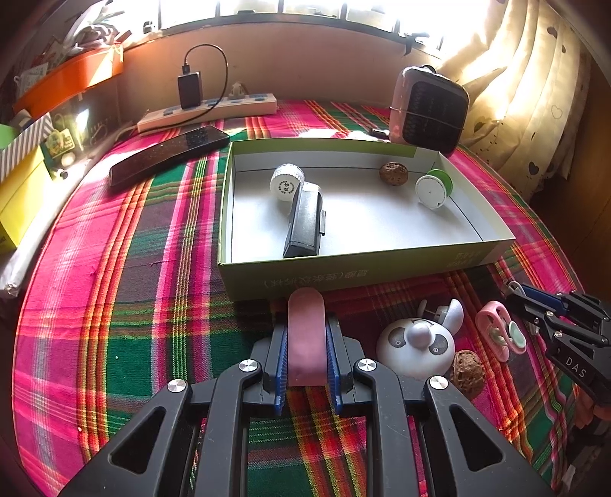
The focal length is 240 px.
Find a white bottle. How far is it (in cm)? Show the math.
Position in the image: (286, 182)
Endpoints: (276, 197), (295, 165)
Span in the image = √((295 - 276)² + (197 - 165)²) = 37 px
Actual span ≈ 3.0 cm
Distance = focal length · actual span / span in the image = 240 · 3.0 / 37 = 19.5 cm
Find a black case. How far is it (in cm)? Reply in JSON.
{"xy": [305, 226], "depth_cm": 13.7}
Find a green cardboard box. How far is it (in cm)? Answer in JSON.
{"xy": [343, 276], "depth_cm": 13.2}
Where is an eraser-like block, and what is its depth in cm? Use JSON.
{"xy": [306, 337], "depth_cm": 10.1}
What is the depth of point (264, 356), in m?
0.087
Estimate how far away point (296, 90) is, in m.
0.440
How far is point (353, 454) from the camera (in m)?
0.086
